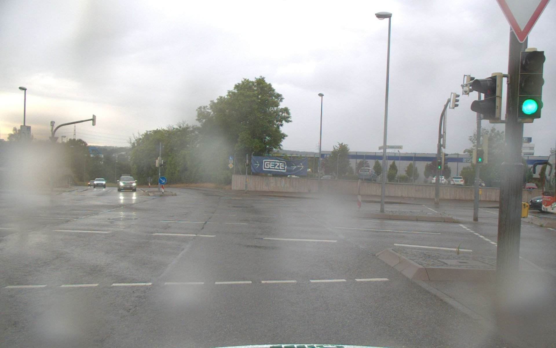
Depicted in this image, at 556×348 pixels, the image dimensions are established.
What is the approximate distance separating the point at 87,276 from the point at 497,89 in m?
6.35

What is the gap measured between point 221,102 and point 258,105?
11.3 metres

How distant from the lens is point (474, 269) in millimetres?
7315

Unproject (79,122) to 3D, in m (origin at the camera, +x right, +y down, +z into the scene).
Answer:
(-17.93, -4.11, 41.22)

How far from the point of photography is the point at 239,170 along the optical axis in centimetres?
4843

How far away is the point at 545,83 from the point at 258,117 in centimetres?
4204

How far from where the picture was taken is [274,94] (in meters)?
50.2

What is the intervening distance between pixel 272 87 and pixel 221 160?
1081 centimetres

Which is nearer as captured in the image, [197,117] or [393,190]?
[393,190]

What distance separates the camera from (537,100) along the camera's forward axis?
5.88 metres

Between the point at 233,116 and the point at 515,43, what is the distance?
44461mm

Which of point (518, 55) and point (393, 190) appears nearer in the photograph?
point (518, 55)

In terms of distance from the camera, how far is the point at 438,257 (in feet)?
27.2

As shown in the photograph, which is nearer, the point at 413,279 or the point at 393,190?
the point at 413,279

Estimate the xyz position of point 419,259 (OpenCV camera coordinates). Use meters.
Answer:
(2.32, 1.42, 7.95)

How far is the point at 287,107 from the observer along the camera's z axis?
50984mm

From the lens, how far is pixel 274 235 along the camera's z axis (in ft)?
39.3

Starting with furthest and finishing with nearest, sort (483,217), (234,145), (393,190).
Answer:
(234,145), (393,190), (483,217)

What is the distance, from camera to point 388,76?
1965cm

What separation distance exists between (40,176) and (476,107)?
211ft

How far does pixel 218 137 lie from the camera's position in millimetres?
52447

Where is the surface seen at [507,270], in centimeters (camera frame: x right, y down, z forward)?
(296, 124, 616)

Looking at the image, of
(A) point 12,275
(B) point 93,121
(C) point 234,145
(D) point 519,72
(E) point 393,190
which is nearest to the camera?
(D) point 519,72
